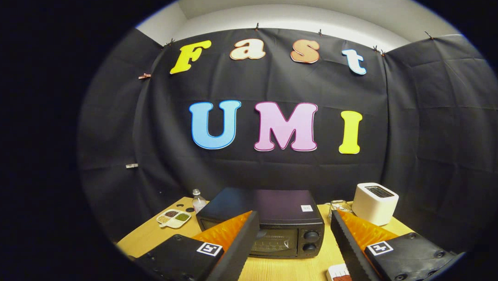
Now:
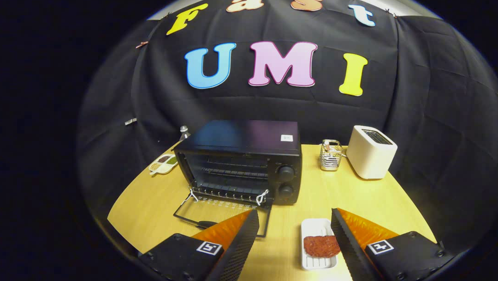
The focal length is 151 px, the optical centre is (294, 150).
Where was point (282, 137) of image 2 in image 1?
[303, 208]
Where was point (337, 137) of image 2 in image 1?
[341, 194]
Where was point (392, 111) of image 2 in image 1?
[388, 160]
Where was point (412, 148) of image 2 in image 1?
[409, 189]
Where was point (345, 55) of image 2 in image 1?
[342, 113]
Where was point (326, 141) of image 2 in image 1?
[334, 202]
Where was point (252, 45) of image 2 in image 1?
[257, 106]
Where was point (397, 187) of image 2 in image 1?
[401, 226]
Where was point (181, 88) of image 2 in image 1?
[186, 144]
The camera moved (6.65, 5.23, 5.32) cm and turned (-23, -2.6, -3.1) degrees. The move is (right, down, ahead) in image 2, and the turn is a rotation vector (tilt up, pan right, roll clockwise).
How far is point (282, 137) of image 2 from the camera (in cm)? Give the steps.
Match in image 1: (303, 208)
Lens distortion: too large to triangulate
Estimated depth ~ 37.1 cm
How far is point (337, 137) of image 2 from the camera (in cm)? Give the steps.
Match in image 1: (341, 194)
Lens distortion: too large to triangulate
Estimated depth ~ 92.7 cm
